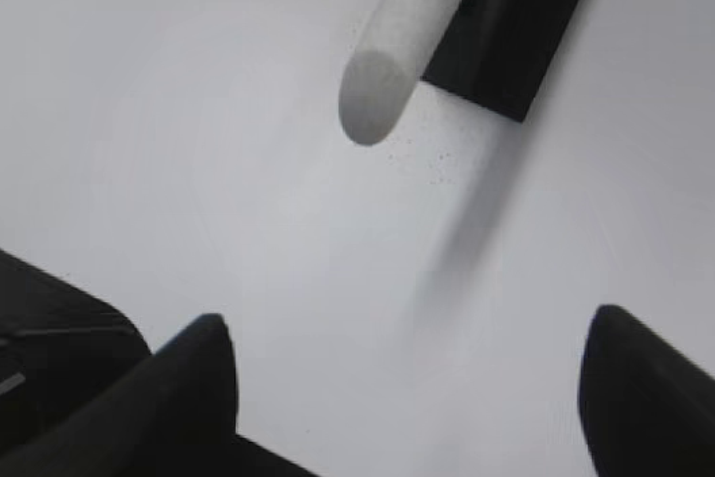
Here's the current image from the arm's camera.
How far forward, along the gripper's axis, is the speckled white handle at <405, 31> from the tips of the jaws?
0.078 metres
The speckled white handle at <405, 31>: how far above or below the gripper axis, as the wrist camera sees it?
up: 0.047 metres
